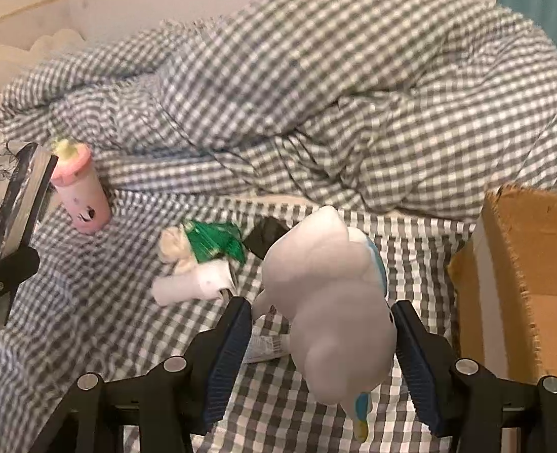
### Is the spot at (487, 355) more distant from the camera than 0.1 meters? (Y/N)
Y

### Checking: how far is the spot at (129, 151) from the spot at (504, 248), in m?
It comes to 0.543 meters.

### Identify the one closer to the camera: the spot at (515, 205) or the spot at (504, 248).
The spot at (504, 248), by the look of it.

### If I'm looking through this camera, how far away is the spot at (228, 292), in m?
It's about 0.337 meters away.

